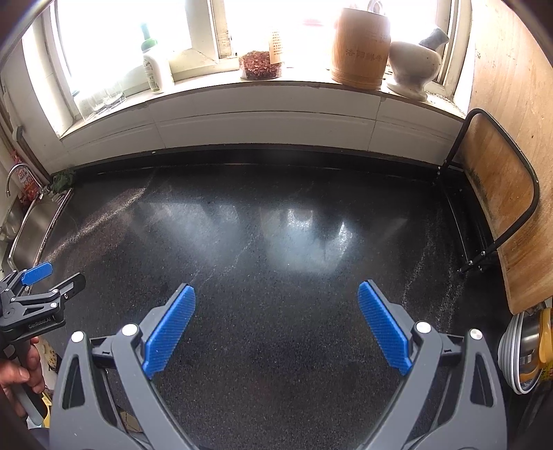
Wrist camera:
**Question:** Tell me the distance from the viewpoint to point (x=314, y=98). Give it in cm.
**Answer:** 30.6 cm

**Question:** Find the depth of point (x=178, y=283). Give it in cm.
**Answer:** 29.2 cm

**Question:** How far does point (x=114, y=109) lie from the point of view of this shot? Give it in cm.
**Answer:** 33.2 cm

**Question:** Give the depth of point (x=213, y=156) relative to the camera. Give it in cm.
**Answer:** 41.8 cm

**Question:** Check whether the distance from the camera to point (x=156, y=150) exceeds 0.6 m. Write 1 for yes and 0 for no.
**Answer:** 0

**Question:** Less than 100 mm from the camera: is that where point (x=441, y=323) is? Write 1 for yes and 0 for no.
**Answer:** 0

